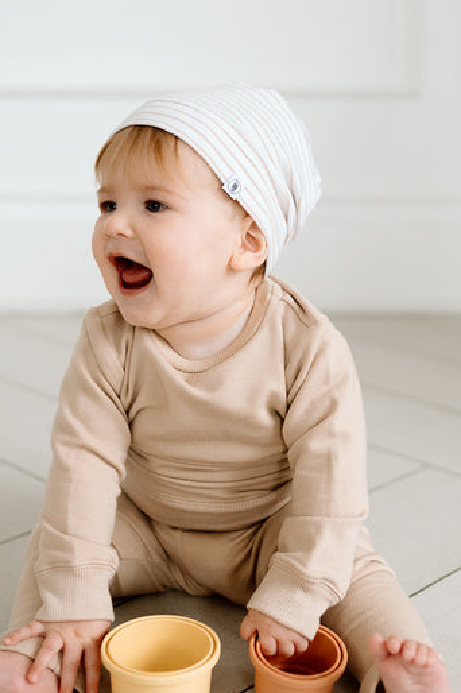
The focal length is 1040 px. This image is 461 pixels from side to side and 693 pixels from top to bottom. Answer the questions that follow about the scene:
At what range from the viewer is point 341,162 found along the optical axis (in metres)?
1.92

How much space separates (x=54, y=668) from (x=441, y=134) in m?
1.38

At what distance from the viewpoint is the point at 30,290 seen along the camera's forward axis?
6.51 feet

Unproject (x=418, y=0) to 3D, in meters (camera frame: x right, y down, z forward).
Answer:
(0.34, -0.62, 1.86)

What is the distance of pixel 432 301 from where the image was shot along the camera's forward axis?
1.99 m

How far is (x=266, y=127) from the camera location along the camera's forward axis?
859 mm

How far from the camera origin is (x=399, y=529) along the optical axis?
1138mm

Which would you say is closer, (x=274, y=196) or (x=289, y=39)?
(x=274, y=196)

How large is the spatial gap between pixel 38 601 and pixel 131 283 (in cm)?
28

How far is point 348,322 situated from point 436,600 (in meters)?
1.00

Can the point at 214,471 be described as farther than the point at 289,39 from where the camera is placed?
No

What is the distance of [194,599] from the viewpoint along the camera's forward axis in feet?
3.27

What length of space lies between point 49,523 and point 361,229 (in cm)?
121

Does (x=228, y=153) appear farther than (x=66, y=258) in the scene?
No

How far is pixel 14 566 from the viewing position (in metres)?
1.05

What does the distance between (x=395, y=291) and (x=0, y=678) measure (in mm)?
1339

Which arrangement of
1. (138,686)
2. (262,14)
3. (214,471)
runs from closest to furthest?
1. (138,686)
2. (214,471)
3. (262,14)

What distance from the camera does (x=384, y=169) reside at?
1932mm

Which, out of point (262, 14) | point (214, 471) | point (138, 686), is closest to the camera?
point (138, 686)

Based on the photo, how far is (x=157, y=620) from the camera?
2.79 feet

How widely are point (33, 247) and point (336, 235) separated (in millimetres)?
573

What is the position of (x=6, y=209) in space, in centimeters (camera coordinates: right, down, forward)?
(-42, -26, 194)

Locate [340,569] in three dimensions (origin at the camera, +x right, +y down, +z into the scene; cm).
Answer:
(9, 18, 84)
